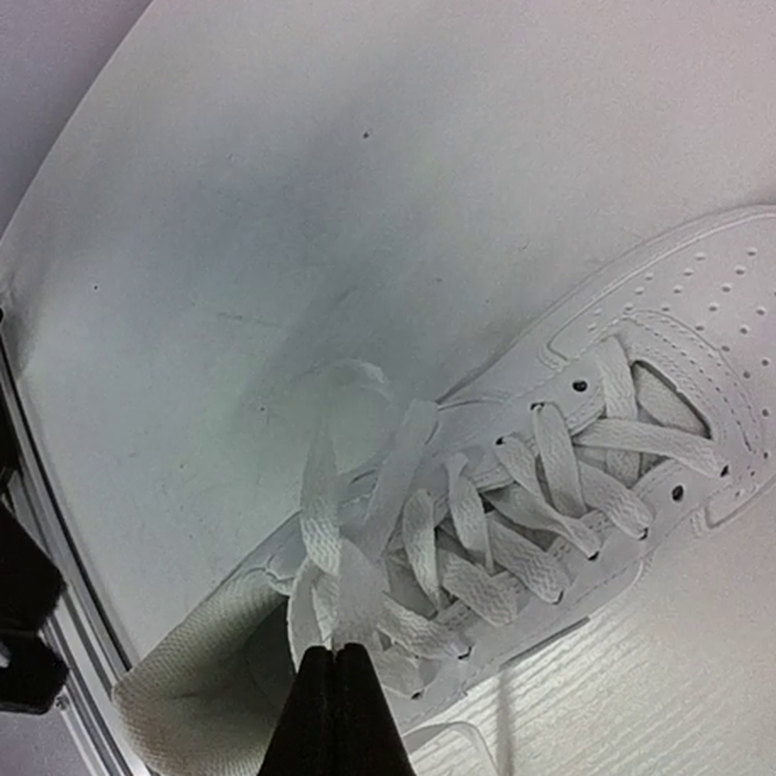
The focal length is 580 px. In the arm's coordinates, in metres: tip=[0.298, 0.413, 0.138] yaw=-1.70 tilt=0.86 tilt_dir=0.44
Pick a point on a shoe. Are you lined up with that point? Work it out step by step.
Shoe: at (683, 378)
Where the gripper would land, going straight down: (427, 628)
Error right in the image ≈ 0.059 m
Error up in the image ≈ 0.056 m
Image right, in the arm's axes = (cos(yaw), sin(yaw)) = (cos(-1.70), sin(-1.70)) = (-0.129, -0.992)
Image up, in the arm's axes = (-sin(yaw), cos(yaw)) = (0.992, -0.129)
Move = error right × image right + error up × image up = 0.059 × (-0.129, -0.992) + 0.056 × (0.992, -0.129) = (0.048, -0.066) m
Target = tip + move = (0.298, 0.413) + (0.048, -0.066) = (0.346, 0.347) m
Distance to move = √(0.048² + (-0.066)²) = 0.082 m
Lined up (within 0.02 m)? 0.082 ≥ 0.02, so no
